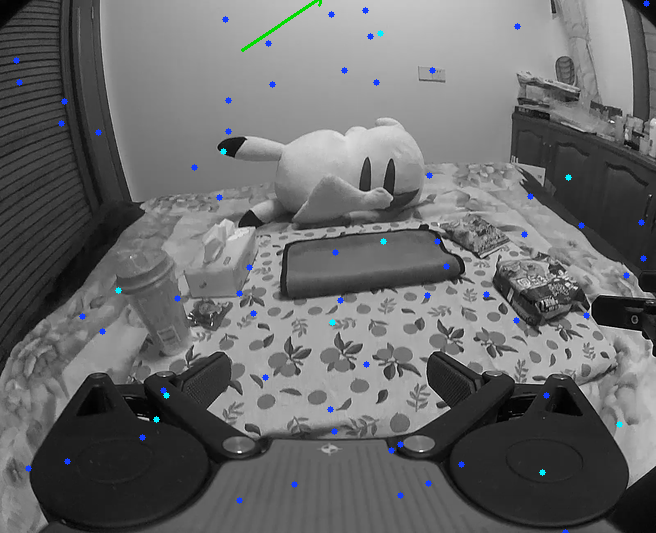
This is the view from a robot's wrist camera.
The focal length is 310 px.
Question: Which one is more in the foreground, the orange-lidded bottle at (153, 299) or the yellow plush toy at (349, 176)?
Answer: orange-lidded bottle

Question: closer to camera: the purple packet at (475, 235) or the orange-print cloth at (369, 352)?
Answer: orange-print cloth

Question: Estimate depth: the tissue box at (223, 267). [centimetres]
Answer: 47

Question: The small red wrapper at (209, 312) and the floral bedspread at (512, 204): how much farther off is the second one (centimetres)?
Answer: 36

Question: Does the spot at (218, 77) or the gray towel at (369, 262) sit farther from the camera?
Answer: spot at (218, 77)

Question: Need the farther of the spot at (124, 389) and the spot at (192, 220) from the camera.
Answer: spot at (192, 220)

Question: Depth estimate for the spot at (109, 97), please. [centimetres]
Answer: 130

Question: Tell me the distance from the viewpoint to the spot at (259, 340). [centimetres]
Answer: 41

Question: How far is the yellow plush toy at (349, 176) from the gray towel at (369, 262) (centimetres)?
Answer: 29

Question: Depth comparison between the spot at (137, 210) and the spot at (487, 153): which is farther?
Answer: spot at (487, 153)

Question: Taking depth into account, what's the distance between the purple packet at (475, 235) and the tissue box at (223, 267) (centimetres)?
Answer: 48

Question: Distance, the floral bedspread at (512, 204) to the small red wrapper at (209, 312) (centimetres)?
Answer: 88

